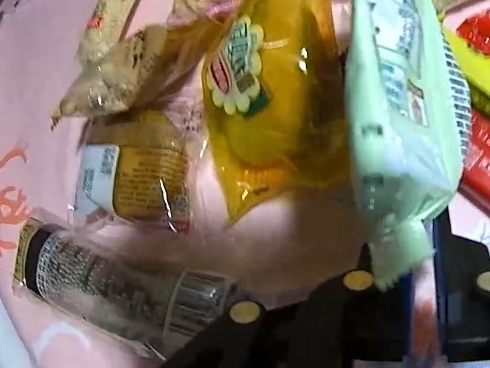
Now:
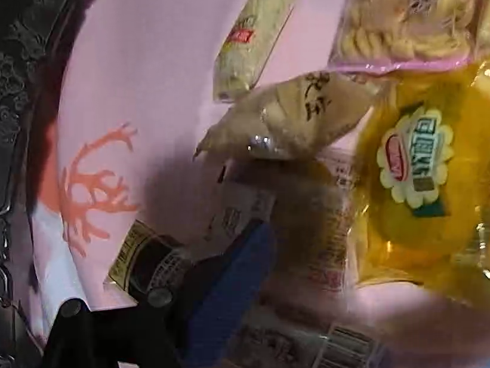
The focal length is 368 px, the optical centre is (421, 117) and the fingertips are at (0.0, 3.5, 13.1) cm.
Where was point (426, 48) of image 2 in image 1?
out of view
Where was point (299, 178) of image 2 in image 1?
[136, 126]
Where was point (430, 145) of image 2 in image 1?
[245, 47]
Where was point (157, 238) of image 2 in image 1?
[43, 226]
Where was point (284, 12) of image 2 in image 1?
out of view
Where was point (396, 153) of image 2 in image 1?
[219, 68]
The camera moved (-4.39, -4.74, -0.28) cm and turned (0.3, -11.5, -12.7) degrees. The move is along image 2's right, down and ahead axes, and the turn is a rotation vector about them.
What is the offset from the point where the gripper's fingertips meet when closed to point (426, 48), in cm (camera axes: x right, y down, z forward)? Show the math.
Match in image 1: out of view, so can't triangulate
Estimated depth: about 18.2 cm
Right of the camera = (x - centre x) * depth / focal length = (426 - 421) * 18.2 / 368 = 0.2 cm
Down from the camera = (y - centre y) * depth / focal length = (48 - 117) * 18.2 / 368 = -3.4 cm
From the fingertips = (right, down, depth) - fingertips = (0.2, -3.4, 18.2) - (0.0, 3.5, 13.1) = (0.2, -6.9, 5.1) cm
Between the fingers? no
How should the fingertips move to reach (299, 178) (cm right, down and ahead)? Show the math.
Match in image 1: (136, 126)
Lens distortion: too large to triangulate
Estimated depth: about 15.6 cm
Right of the camera: about -5.4 cm
Down from the camera: about 2.7 cm
From the fingertips = (right, down, depth) - fingertips = (-5.4, 2.7, 15.6) - (0.0, 3.5, 13.1) = (-5.4, -0.8, 2.5) cm
Between the fingers? no
